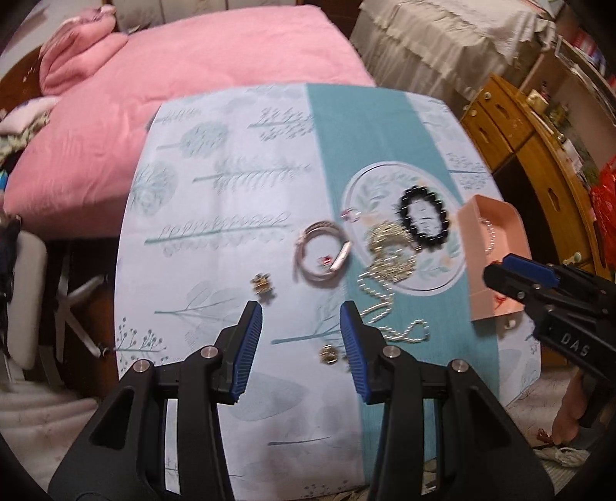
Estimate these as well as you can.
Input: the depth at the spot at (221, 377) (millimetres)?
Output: Its depth is about 64 millimetres.
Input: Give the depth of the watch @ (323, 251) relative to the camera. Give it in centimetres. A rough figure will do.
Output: It's about 28 centimetres away.
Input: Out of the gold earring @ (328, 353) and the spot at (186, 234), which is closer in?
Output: It looks like the gold earring @ (328, 353) is nearer.
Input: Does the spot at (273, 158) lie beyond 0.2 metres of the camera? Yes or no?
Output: Yes
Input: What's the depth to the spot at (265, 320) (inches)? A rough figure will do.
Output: The camera is 9 inches from the spot at (265, 320).
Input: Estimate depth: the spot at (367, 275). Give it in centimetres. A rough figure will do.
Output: Roughly 27 centimetres.
